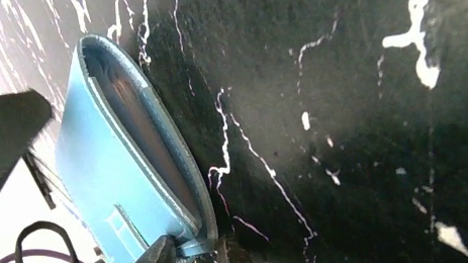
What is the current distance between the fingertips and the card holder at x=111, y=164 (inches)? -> 1.6 inches.
